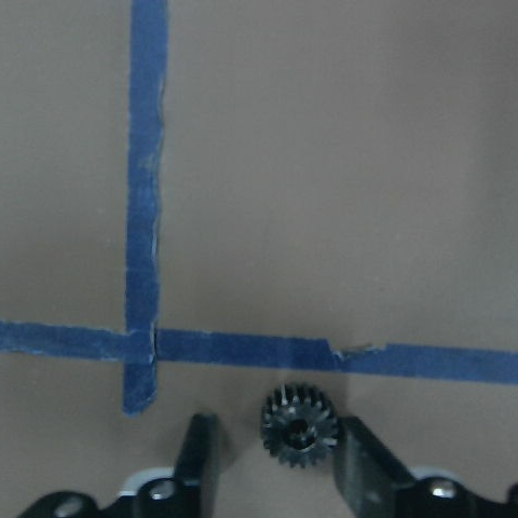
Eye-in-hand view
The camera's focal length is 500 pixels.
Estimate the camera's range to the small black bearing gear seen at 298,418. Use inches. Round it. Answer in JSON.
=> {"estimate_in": 6}
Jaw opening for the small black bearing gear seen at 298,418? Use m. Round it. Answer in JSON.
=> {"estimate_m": 0.02}
